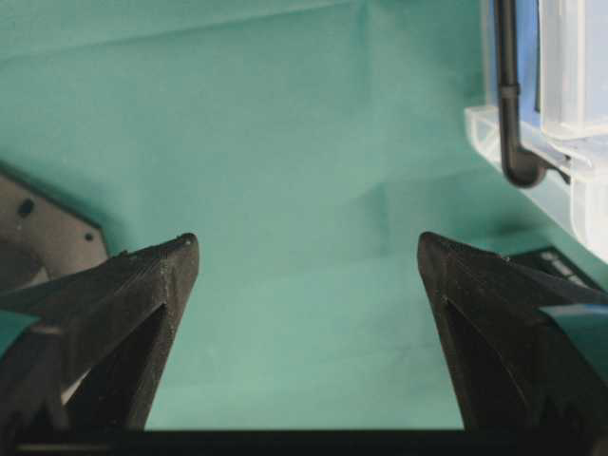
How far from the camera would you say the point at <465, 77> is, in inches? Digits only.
14.3
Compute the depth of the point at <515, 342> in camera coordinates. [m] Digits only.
0.098
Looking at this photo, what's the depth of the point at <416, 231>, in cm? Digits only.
39.9
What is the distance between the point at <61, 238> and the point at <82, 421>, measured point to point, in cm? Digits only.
27.2
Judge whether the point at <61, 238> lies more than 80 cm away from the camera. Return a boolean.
false
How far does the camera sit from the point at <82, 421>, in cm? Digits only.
12.3
